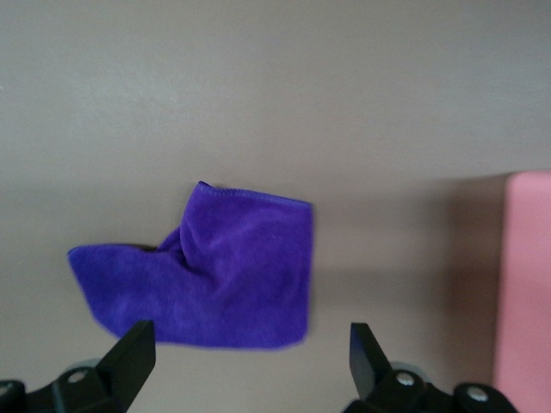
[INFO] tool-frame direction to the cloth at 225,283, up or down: down
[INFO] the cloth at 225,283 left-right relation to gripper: left
